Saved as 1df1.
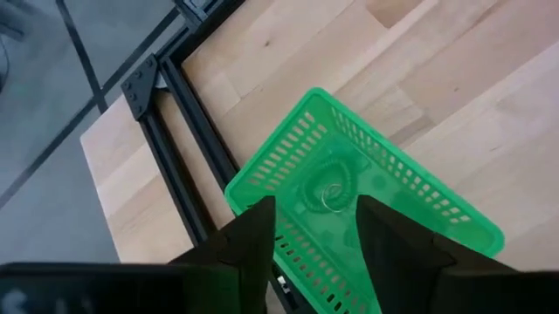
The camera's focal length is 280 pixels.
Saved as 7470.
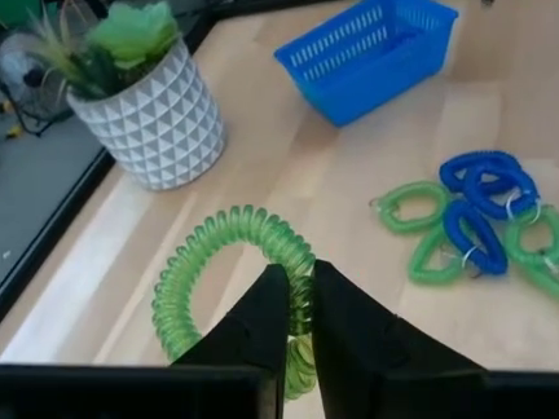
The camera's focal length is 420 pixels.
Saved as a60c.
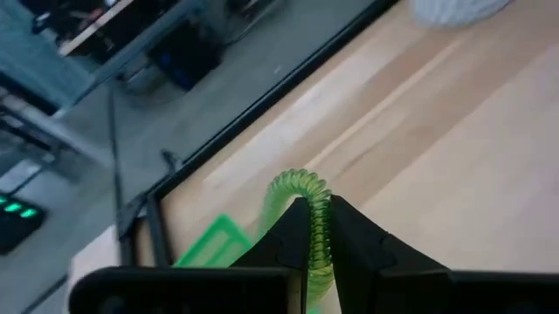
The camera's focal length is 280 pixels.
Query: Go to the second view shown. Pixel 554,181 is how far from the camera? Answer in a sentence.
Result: Looking through the camera, pixel 554,181 is about 0.330 metres away.
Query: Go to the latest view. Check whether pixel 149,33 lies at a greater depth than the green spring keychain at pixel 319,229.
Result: Yes
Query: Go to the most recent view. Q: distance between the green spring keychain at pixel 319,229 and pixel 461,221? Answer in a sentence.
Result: As the crow flies, the green spring keychain at pixel 319,229 to pixel 461,221 is 0.216 metres.
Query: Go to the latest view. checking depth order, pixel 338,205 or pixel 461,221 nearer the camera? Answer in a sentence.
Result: In the depth comparison of pixel 338,205 and pixel 461,221, the closer one is pixel 338,205.
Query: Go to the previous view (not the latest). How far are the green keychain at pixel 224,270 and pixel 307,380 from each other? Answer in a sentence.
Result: A straight line from the green keychain at pixel 224,270 to pixel 307,380 would be 0.285 metres long.
